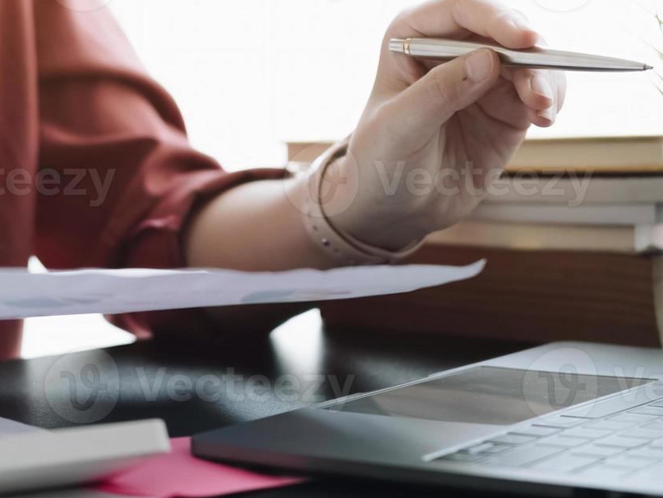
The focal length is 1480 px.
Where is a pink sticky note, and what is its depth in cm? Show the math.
Location: (186, 477)
Opposite edges: (93, 485), (304, 477)
Size in pixels = √((304 - 93)² + (485 - 477)²) = 211 px
True size ≈ 8.1 cm
Depth = focal length · true size / size in pixels = 1480 · 8.1 / 211 = 56.8 cm
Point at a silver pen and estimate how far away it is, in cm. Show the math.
Location: (512, 56)
Opposite edges: (387, 44), (650, 69)
Size in pixels = √((650 - 387)² + (69 - 44)²) = 264 px
True size ≈ 14.4 cm
Depth = focal length · true size / size in pixels = 1480 · 14.4 / 264 = 80.7 cm
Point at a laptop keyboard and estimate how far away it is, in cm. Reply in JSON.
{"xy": [644, 434], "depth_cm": 58.7}
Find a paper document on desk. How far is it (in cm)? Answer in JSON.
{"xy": [120, 289], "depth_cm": 58.2}
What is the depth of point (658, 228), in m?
0.995
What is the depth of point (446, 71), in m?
0.850
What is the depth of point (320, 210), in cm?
101.4
